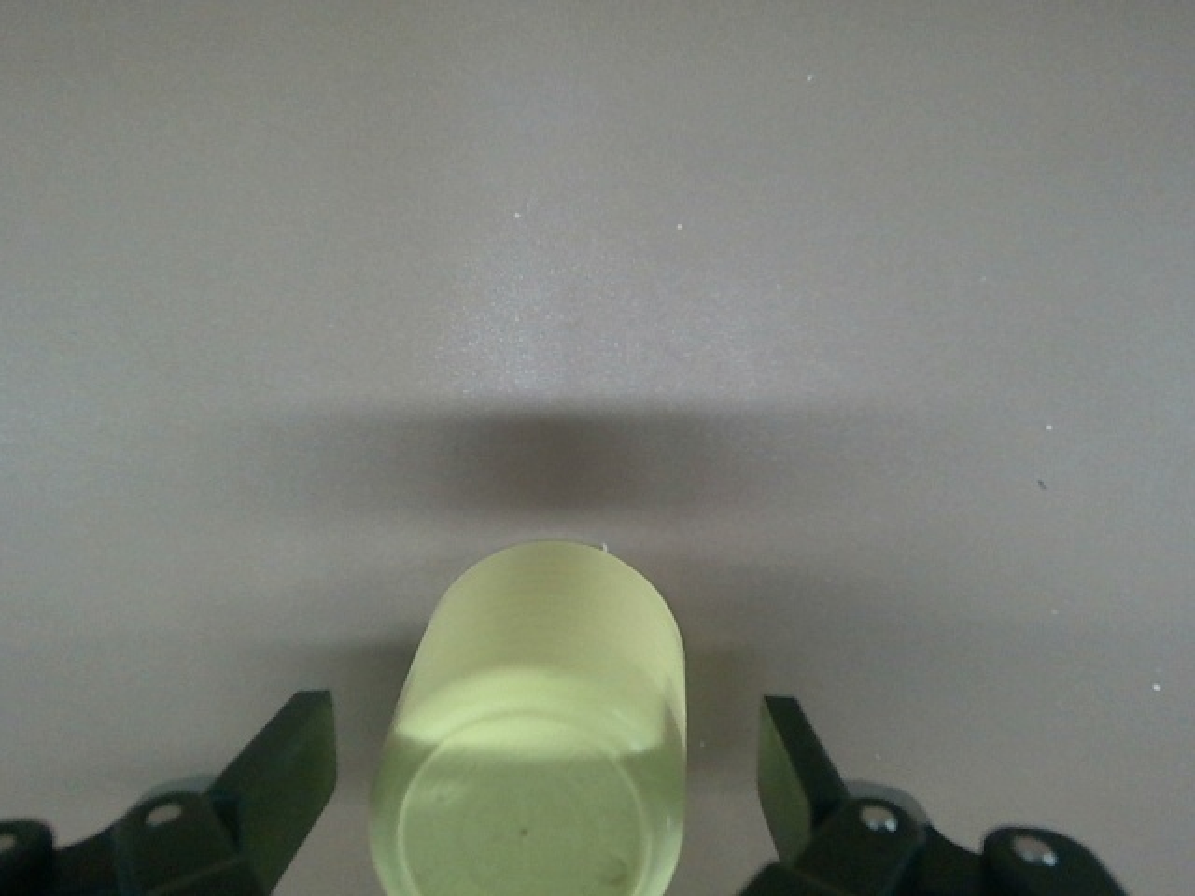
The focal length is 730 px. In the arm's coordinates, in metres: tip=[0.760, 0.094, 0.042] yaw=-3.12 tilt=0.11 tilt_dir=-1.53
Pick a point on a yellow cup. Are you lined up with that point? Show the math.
Yellow cup: at (533, 770)
Spot straight below the gripper: (554, 713)
Error right in the picture ≈ -0.002 m
Error up in the picture ≈ 0.006 m, ignoring height (the point only appears below the landing spot because of the viewpoint)
Picture right, in the arm's axes = (cos(yaw), sin(yaw)) = (cos(-3.12), sin(-3.12)) = (-1.000, -0.022)
Picture up, in the arm's axes = (-sin(yaw), cos(yaw)) = (0.022, -1.000)
Move = error right × picture right + error up × picture up = -0.002 × (-1.000, -0.022) + 0.006 × (0.022, -1.000) = (0.002, -0.006) m
Target = tip + move = (0.760, 0.094) + (0.002, -0.006) = (0.762, 0.088) m
Length of the move = √(0.002² + (-0.006)²) = 0.006 m
Lined up (within 0.02 m)? 0.006 < 0.02, so yes
